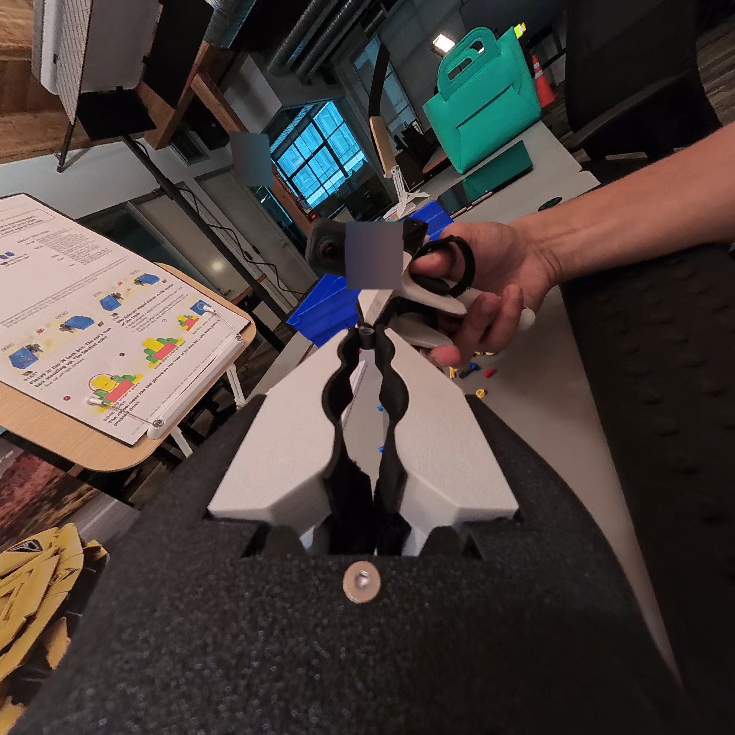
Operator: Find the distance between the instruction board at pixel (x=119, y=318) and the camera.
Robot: 48 cm.
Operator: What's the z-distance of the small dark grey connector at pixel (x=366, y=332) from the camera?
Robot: 14 cm.
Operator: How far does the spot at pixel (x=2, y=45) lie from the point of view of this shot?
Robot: 219 cm.
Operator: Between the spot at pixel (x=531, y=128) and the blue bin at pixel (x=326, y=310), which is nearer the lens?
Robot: The blue bin at pixel (x=326, y=310).
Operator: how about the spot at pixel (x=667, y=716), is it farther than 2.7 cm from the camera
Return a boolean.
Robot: True
